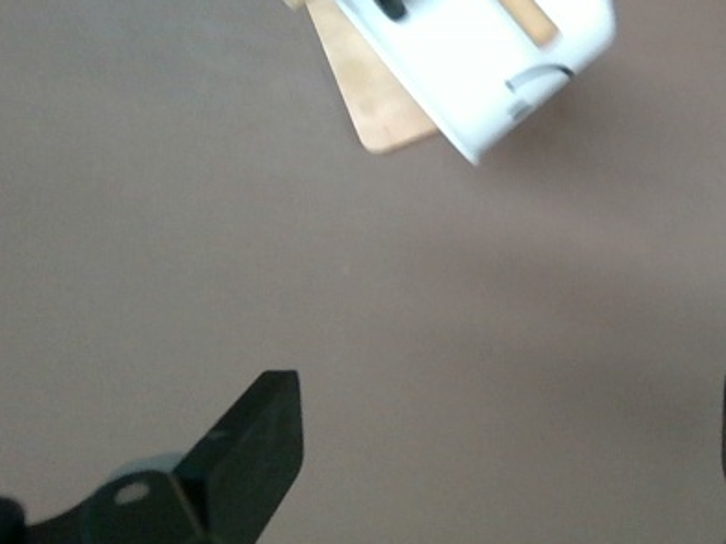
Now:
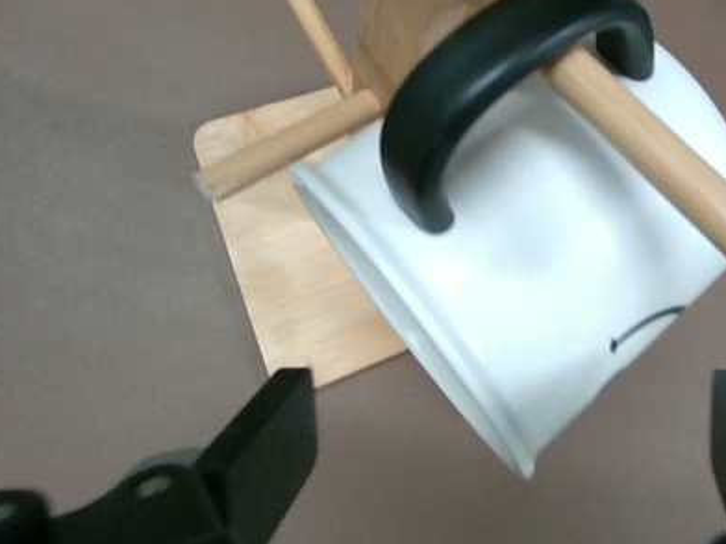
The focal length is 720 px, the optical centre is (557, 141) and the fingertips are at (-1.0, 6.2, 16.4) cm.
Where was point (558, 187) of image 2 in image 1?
out of view
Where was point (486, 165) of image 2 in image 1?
out of view
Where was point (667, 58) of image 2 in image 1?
out of view
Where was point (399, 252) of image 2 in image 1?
[378, 33]
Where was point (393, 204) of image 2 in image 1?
[375, 6]
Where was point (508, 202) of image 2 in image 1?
[440, 4]
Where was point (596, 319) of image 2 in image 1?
[492, 71]
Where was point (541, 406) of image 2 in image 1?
[474, 122]
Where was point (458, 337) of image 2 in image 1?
[418, 83]
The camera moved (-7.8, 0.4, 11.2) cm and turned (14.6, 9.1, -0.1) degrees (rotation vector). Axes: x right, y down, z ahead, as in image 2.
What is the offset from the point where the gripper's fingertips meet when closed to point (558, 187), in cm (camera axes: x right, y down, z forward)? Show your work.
Match in image 1: out of view, so can't triangulate
Estimated depth ≈ 15.5 cm
Right of the camera = (x - centre x) * depth / focal length = (558 - 557) * 15.5 / 720 = 0.0 cm
Down from the camera = (y - centre y) * depth / focal length = (187 - 141) * 15.5 / 720 = 1.0 cm
From the fingertips = (right, down, depth) - fingertips = (0.0, 1.0, 15.5) - (-1.0, 6.2, 16.4) = (1.0, -5.2, -0.9) cm
Would closing now pinch that exact spot? no
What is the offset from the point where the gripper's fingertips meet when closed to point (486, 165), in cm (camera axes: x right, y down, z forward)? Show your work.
Match in image 1: out of view, so can't triangulate
Estimated depth ≈ 15.3 cm
Right of the camera = (x - centre x) * depth / focal length = (486 - 557) * 15.3 / 720 = -1.5 cm
Down from the camera = (y - centre y) * depth / focal length = (165 - 141) * 15.3 / 720 = 0.5 cm
From the fingertips = (right, down, depth) - fingertips = (-1.5, 0.5, 15.3) - (-1.0, 6.2, 16.4) = (-0.5, -5.7, -1.1) cm
Would closing now pinch that exact spot? no
